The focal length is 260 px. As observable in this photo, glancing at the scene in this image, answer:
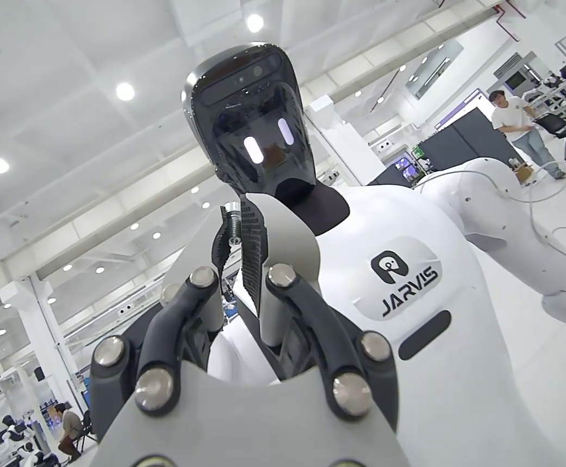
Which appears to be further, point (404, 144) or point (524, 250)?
point (404, 144)

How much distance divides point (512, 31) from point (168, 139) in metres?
8.112

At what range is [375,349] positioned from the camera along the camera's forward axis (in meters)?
0.075

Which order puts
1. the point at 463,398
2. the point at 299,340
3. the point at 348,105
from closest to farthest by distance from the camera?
the point at 299,340
the point at 463,398
the point at 348,105

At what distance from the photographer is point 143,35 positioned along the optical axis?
2.997 meters

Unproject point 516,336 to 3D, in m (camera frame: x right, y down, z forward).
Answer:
(1.409, 0.624, 1.657)

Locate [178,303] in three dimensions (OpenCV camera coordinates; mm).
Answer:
(-32, 21, 78)

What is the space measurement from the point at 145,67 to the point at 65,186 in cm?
259.7

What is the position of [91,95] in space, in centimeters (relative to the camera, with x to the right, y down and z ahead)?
(-271.5, -193.9, 322.3)

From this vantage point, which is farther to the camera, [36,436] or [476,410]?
[36,436]

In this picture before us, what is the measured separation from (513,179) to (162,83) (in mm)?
4658

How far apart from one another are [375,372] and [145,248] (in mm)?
7605

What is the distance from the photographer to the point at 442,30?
5.545 m

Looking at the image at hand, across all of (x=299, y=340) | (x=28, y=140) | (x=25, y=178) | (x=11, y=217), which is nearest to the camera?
(x=299, y=340)

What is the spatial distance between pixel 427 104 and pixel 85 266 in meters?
9.586

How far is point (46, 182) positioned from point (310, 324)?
5666 millimetres

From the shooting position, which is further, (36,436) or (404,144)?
(404,144)

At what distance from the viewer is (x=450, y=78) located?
263.43 inches

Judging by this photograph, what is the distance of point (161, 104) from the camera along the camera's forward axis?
4.054 meters

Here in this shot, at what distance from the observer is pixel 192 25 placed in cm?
323.8

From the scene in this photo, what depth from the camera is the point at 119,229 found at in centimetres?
507.4

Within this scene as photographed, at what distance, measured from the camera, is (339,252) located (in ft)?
1.001

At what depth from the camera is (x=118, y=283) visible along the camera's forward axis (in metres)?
6.384
